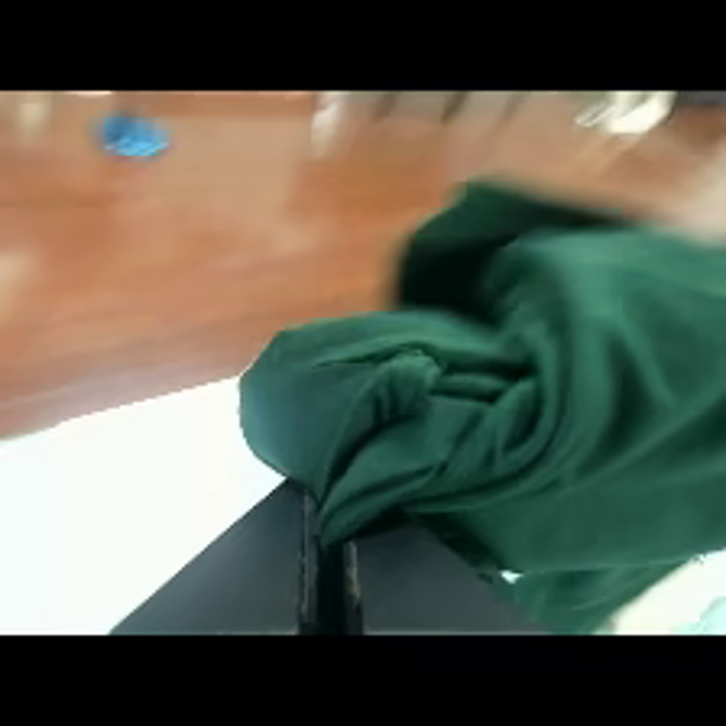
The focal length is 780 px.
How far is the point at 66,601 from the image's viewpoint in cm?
68.9

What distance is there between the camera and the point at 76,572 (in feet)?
2.33

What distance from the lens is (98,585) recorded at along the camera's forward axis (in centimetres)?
70.8

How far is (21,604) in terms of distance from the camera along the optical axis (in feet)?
2.21

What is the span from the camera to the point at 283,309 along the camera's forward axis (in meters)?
1.06

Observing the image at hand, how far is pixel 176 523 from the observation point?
0.78 metres
